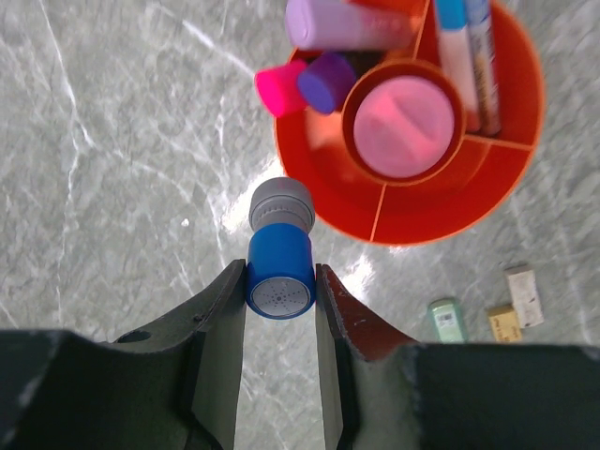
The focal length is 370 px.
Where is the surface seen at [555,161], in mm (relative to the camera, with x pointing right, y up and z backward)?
(205, 52, -289)

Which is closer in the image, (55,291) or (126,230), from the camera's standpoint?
(126,230)

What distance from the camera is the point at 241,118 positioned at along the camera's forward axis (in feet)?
1.036

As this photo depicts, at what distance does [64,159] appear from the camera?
0.352 m

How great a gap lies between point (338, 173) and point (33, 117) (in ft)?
0.973

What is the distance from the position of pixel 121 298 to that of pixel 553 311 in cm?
42.4

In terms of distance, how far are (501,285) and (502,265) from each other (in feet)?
0.063

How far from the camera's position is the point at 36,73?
13.00 inches

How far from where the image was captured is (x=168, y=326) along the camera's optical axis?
0.267 ft

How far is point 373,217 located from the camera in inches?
9.84

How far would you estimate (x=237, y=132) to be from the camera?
0.320 metres

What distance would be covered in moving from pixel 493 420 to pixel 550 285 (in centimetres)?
35.7

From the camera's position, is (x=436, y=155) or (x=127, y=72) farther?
(x=127, y=72)

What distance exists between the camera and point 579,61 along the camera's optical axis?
10.52 inches

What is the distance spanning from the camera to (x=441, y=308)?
0.327 m

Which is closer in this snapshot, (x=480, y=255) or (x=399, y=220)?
(x=399, y=220)

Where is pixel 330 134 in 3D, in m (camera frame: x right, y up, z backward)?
(0.023, 0.068, -0.269)

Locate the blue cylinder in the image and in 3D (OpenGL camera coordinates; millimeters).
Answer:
(279, 262), at (-7, -13, -138)
